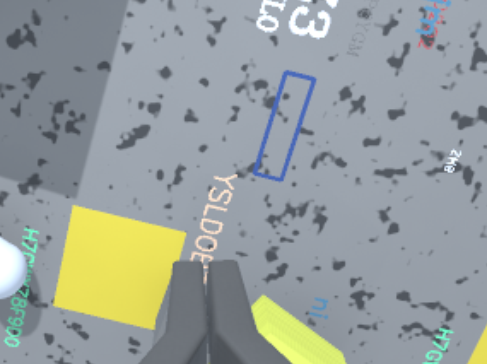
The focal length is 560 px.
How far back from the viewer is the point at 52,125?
0.705ft

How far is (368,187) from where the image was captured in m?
0.233

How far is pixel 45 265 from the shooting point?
0.237m

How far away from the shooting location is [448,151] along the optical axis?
23.0 centimetres

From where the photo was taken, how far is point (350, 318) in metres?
0.255

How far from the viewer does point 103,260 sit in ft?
0.780

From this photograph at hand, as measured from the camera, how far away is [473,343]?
263 millimetres

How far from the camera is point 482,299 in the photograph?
0.838 ft

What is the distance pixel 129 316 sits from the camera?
249mm
